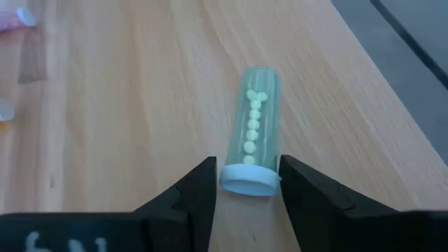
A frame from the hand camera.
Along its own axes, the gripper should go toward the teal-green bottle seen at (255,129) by 0.1 in to the right and 0.5 in up.
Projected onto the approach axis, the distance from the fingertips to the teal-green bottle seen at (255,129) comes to 0.4 in.
